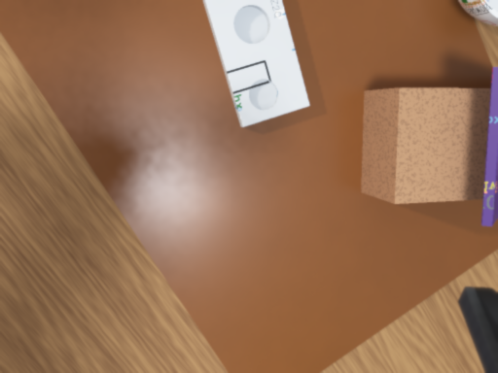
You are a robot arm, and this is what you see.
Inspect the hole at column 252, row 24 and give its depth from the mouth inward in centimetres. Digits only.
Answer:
0.6
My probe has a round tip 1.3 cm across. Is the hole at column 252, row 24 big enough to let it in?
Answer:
Yes.
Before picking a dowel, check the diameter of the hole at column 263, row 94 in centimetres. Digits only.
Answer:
2.1
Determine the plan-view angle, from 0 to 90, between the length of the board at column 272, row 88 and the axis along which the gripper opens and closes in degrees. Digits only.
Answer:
73
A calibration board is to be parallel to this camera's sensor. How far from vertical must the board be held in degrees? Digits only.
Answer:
74
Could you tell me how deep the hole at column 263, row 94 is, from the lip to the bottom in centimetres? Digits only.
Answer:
0.4
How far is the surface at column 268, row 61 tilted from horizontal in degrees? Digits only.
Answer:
0
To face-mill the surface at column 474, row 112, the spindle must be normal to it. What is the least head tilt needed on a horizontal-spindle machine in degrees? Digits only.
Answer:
90
